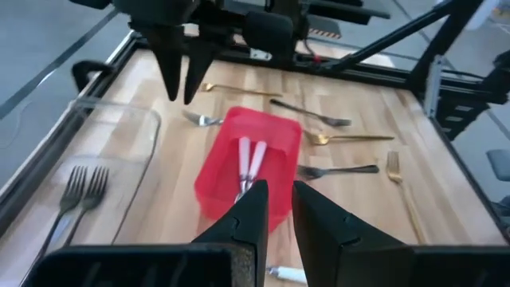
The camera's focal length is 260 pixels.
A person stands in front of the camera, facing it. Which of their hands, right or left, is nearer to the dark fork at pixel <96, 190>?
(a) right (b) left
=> (a) right
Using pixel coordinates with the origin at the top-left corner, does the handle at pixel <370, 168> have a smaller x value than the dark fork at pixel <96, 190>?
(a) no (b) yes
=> (a) no
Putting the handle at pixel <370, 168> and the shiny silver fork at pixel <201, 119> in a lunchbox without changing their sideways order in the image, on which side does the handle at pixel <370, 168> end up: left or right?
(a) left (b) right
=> (b) right
